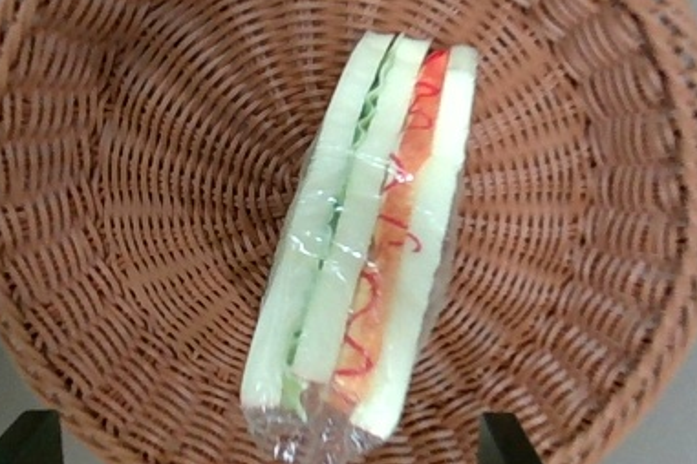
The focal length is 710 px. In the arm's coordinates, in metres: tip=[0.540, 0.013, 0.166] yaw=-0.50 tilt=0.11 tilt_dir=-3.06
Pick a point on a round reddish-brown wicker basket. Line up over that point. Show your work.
Round reddish-brown wicker basket: pixel (103, 130)
Going straight down, the gripper lands at: (301, 335)
Error right in the image ~ -0.101 m
Error up in the image ~ 0.047 m
Image right, in the arm's axes = (cos(yaw), sin(yaw)) = (cos(-0.50), sin(-0.50)) = (0.878, -0.479)
Image up, in the arm's axes = (-sin(yaw), cos(yaw)) = (0.479, 0.878)
Move = error right * image right + error up * image up = -0.101 * (0.878, -0.479) + 0.047 * (0.479, 0.878) = (-0.066, 0.090) m
Goal = tip + move = (0.540, 0.013) + (-0.066, 0.090) = (0.474, 0.103) m
Distance to move = sqrt((-0.066)**2 + 0.090**2) = 0.112 m
Lined up to begin with (within 0.02 m)? 0.112 >= 0.02, so no
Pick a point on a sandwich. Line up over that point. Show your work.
Sandwich: pixel (364, 245)
Going straight down, the gripper lands at: (301, 335)
Error right in the image ~ 0.018 m
Error up in the image ~ 0.021 m
Image right, in the arm's axes = (cos(yaw), sin(yaw)) = (cos(-0.50), sin(-0.50)) = (0.878, -0.479)
Image up, in the arm's axes = (-sin(yaw), cos(yaw)) = (0.479, 0.878)
Move = error right * image right + error up * image up = 0.018 * (0.878, -0.479) + 0.021 * (0.479, 0.878) = (0.026, 0.010) m
Goal = tip + move = (0.540, 0.013) + (0.026, 0.010) = (0.566, 0.023) m
Distance to move = sqrt(0.026**2 + 0.010**2) = 0.028 m
Lined up to begin with (within 0.02 m)? 0.028 >= 0.02, so no
